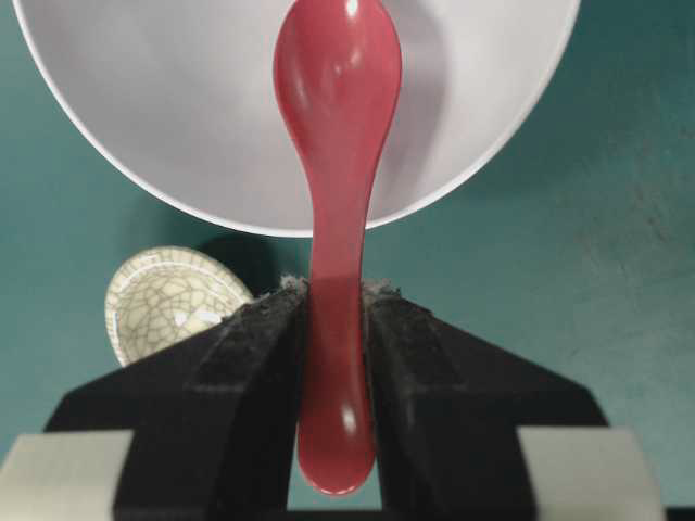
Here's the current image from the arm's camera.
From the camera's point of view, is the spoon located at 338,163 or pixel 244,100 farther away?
It's pixel 244,100.
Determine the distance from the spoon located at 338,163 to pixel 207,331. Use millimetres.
It's about 59 mm.
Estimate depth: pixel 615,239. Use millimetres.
It's about 243 mm away.
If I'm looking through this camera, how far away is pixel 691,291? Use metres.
Estimated at 0.244 m.
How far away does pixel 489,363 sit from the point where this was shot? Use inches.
Approximately 3.8 in.
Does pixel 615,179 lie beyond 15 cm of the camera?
yes
